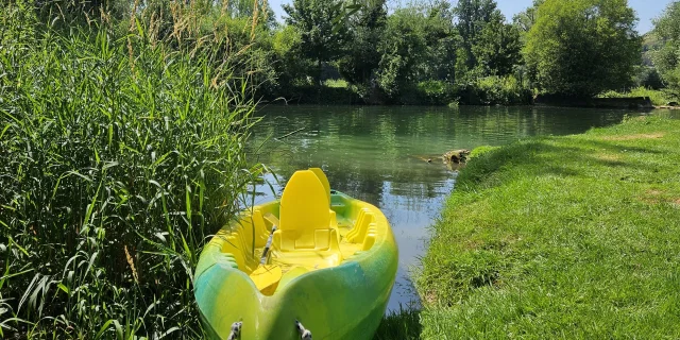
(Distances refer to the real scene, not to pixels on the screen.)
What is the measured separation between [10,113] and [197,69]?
133 cm

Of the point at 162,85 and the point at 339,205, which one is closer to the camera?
the point at 162,85

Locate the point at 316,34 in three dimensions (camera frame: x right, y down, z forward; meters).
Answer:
(-1.86, -10.53, 41.12)

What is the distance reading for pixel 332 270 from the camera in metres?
3.00

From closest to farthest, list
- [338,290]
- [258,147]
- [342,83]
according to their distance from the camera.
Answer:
[338,290] < [258,147] < [342,83]

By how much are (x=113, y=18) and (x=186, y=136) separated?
138 centimetres

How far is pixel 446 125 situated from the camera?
24.6m

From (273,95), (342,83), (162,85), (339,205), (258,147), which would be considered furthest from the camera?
(342,83)

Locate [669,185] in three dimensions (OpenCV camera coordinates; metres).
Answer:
(4.36, 0.20, 6.98)

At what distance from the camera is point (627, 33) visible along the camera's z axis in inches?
1761

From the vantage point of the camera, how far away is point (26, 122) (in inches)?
127

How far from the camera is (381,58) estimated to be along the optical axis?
42.4 m

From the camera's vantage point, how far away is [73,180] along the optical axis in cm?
329

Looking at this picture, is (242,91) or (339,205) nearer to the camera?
(242,91)

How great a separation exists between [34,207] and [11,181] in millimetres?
226

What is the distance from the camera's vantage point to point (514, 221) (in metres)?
5.74

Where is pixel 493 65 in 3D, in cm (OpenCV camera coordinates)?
(1359, -926, 4681)

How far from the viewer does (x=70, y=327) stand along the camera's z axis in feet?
10.4

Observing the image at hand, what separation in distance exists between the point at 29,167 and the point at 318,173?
289 centimetres

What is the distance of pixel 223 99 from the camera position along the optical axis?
4.19 meters

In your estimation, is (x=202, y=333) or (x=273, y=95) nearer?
(x=202, y=333)

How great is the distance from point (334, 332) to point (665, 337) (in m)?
1.92

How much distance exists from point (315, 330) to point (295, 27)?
41.3m
